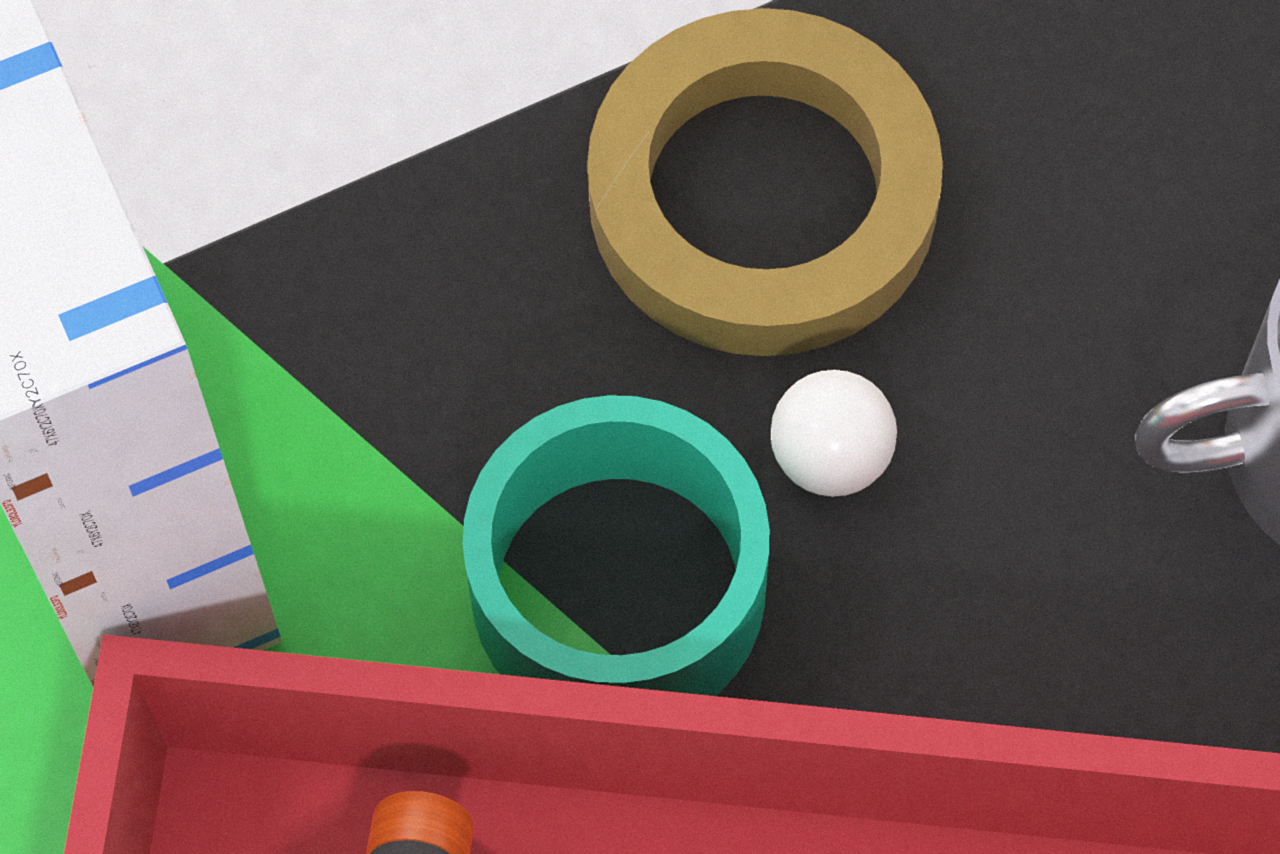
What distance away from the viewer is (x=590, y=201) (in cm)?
110.3

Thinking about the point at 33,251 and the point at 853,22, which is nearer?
the point at 33,251

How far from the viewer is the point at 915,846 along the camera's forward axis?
103.4cm

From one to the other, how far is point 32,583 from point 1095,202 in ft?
1.211

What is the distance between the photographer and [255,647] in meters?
1.057

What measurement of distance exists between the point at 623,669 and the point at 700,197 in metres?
0.189

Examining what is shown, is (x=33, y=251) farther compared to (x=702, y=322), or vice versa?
(x=702, y=322)

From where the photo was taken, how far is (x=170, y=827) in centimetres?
103.8

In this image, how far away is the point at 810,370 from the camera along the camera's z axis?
1098 millimetres

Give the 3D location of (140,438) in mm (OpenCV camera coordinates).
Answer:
(-131, 3, 886)

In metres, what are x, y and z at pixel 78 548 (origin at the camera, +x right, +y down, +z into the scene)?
(-0.155, 0.034, 0.931)

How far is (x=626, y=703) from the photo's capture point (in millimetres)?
976

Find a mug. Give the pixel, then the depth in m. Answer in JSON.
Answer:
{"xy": [1243, 427], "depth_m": 1.055}

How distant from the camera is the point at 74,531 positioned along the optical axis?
92.0 centimetres

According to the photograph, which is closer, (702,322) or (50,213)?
(50,213)

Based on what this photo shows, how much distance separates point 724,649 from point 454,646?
0.094 meters

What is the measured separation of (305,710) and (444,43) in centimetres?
92.1

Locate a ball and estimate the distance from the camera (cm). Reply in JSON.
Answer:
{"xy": [833, 433], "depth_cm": 104.8}

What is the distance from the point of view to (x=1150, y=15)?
45.19 inches
